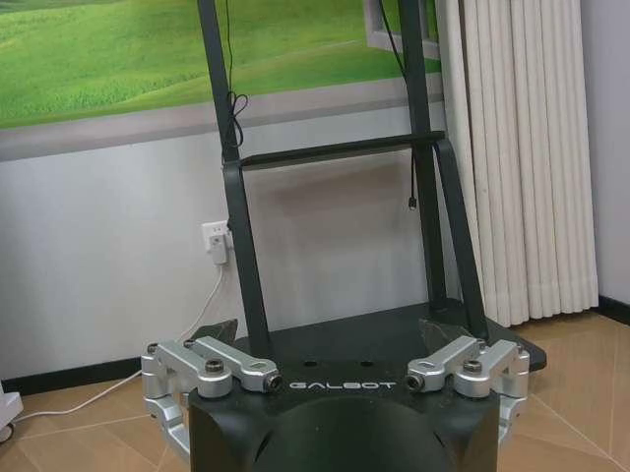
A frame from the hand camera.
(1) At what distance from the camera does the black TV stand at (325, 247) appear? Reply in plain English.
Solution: Roughly 118.8 cm from the viewpoint.
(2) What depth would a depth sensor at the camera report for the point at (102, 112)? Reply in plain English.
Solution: It's about 106.6 cm away.
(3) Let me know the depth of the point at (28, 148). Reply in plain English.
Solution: Around 105.9 cm.
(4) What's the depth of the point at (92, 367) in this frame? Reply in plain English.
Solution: Looks like 115.8 cm.
